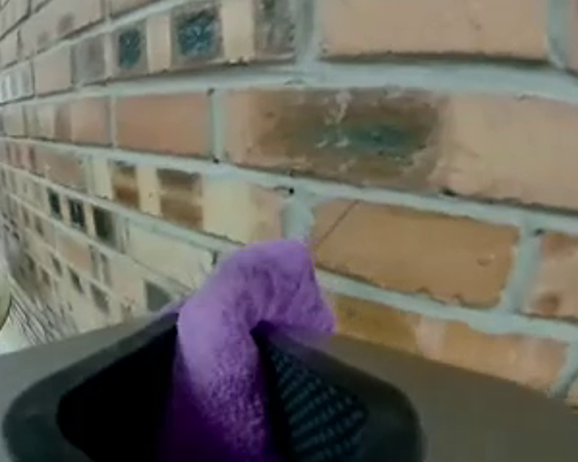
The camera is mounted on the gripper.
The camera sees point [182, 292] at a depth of two hundred fifty-six millimetres.
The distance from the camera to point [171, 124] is one hundred ninety-four millimetres.
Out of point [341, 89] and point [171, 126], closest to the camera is point [341, 89].
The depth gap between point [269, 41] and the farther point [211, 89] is twenty-five millimetres.
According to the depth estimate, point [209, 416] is ninety-nine millimetres from the camera.
